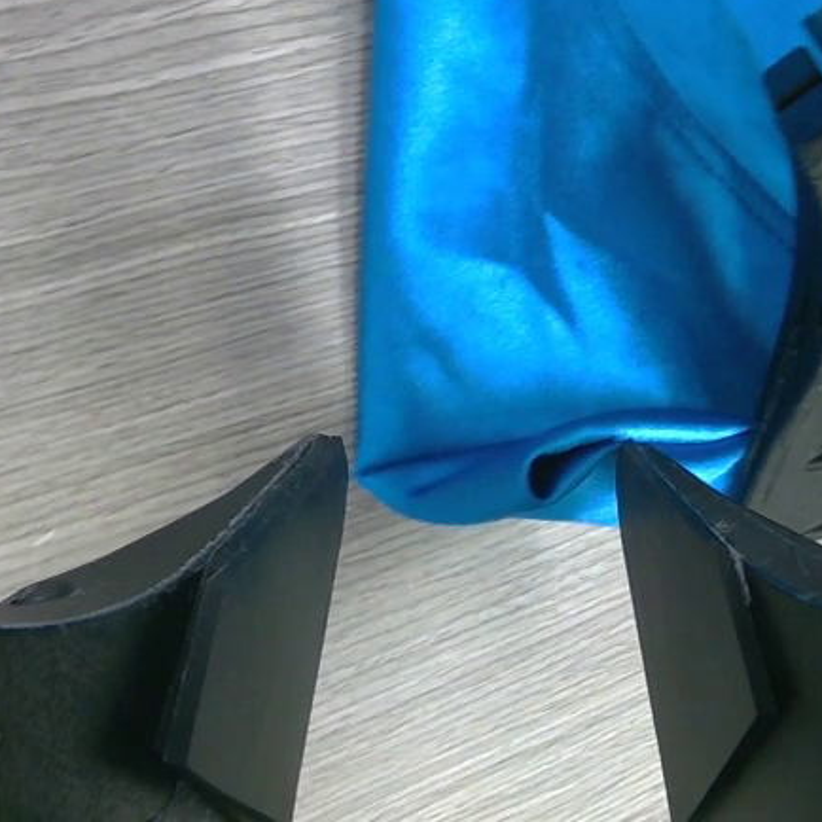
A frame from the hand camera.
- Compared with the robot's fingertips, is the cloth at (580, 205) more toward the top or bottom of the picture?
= top
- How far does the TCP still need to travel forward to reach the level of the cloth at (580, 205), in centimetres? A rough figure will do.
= 7
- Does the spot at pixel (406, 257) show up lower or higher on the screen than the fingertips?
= higher
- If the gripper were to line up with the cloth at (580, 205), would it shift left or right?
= right
